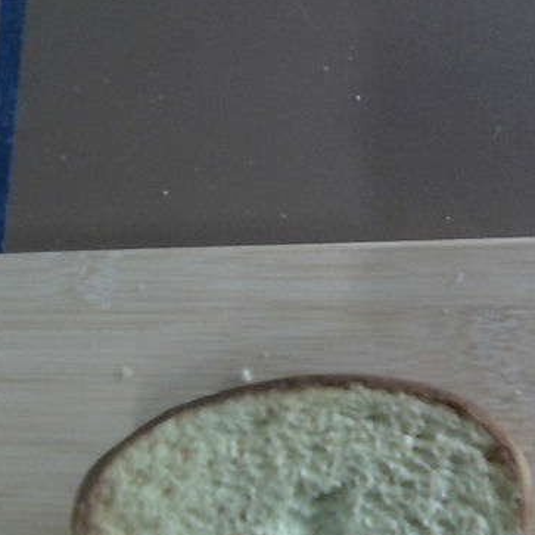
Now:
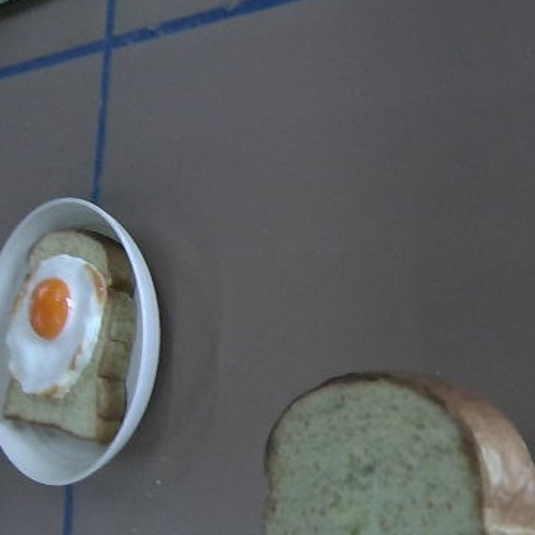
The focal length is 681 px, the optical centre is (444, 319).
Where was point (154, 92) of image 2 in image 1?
out of view
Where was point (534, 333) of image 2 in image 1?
out of view
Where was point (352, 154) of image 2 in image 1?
out of view
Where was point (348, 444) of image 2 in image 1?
moved
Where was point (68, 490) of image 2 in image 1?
out of view
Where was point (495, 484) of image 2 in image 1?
moved
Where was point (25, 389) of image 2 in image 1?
out of view
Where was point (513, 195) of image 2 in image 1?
out of view
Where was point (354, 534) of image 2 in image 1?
moved
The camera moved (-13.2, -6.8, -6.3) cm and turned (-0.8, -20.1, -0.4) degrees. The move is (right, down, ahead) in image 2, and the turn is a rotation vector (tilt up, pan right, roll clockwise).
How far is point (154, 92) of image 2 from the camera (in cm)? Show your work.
Same point in image 1: out of view, so can't triangulate
Depth by eye ≈ 48.5 cm
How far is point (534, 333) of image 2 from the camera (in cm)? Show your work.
Same point in image 1: out of view, so can't triangulate
Depth by eye ≈ 33.0 cm
